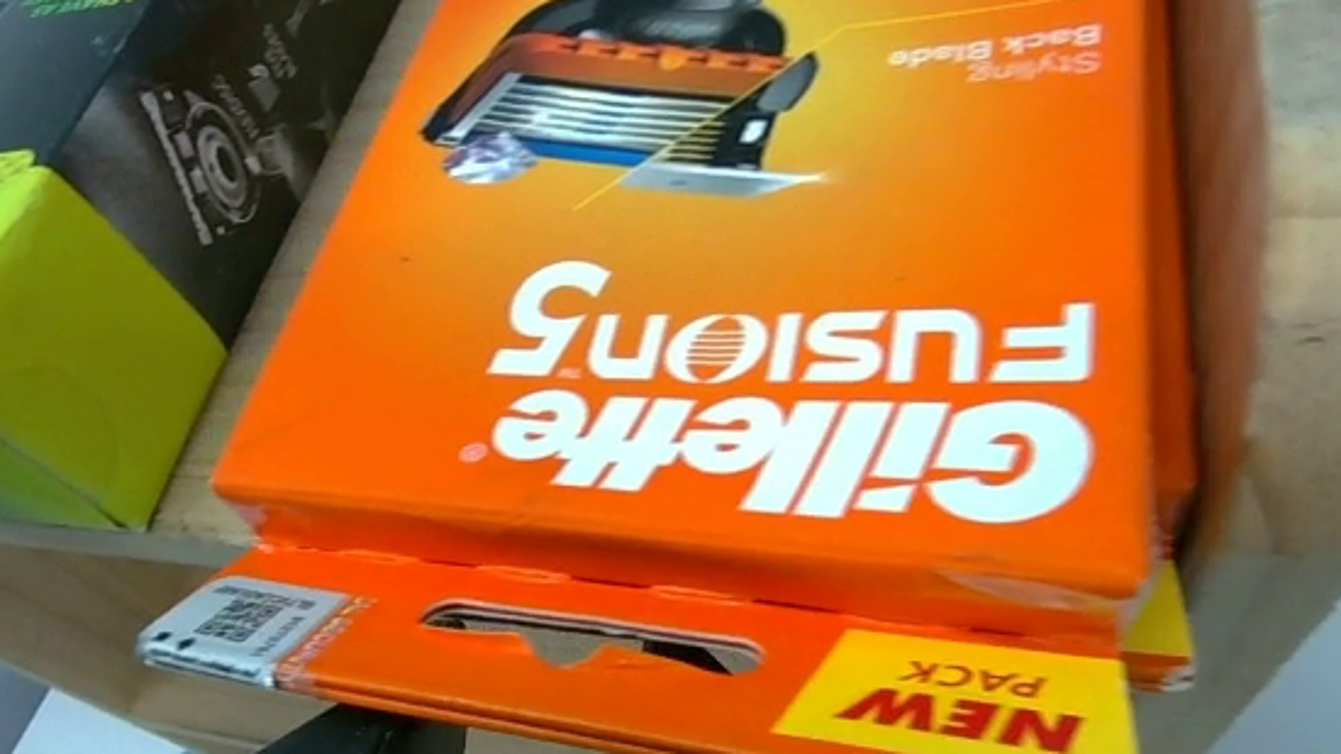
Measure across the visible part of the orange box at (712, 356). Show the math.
Actual size ≈ 9.9 cm
Endpoints: (278, 346), (1151, 367)
Apparent size = √((1151 − 278)² + (367 − 346)²) = 873 px
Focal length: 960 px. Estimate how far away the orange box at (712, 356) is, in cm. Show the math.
Depth = focal length × actual size ÷ apparent size = 960 × 9.9 ÷ 873 = 10.9 cm
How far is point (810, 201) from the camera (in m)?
0.110
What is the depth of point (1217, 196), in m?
0.104
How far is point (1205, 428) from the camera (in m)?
0.104
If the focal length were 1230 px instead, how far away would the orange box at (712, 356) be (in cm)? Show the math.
Depth = focal length × actual size ÷ apparent size = 1230 × 9.9 ÷ 873 = 13.9 cm
